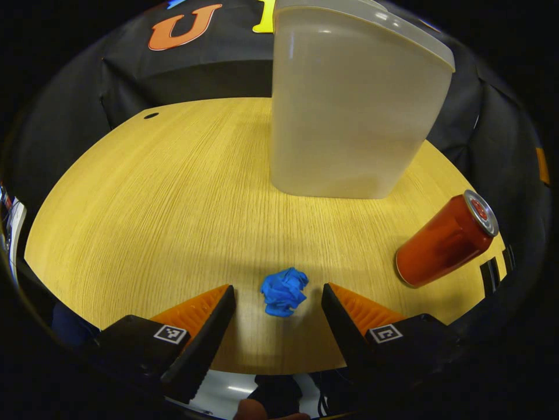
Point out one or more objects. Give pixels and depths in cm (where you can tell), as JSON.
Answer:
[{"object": "garbage bin", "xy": [347, 111], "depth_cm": 13.3}, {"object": "crumpled paper", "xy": [284, 291]}, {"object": "pop can", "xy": [446, 240]}, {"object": "wooden table", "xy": [155, 210], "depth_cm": 19.2}]

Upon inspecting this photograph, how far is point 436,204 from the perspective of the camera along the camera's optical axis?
0.768ft

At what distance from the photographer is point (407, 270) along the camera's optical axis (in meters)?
0.148

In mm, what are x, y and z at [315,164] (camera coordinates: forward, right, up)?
(186, 38, 54)

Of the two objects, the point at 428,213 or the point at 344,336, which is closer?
the point at 344,336

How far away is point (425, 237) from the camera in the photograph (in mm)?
132

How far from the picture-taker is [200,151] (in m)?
0.274

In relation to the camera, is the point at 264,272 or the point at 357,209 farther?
the point at 357,209

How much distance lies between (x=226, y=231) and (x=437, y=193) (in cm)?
35.8

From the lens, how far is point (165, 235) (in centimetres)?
17.3

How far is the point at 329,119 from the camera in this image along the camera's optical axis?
0.142 m

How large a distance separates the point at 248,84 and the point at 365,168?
55.8cm

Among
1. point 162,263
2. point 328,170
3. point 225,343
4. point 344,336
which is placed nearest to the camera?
point 344,336

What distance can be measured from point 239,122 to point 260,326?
0.400m

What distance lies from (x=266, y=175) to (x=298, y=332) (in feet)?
0.683

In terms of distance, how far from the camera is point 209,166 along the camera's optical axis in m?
0.249

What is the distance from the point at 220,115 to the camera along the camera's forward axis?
0.383 meters

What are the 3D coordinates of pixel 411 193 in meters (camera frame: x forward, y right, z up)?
(0.243, 0.210, 0.030)
